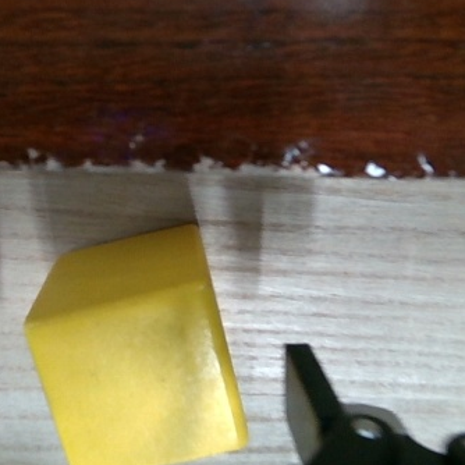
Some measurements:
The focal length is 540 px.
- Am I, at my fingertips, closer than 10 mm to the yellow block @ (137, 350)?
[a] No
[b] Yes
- a
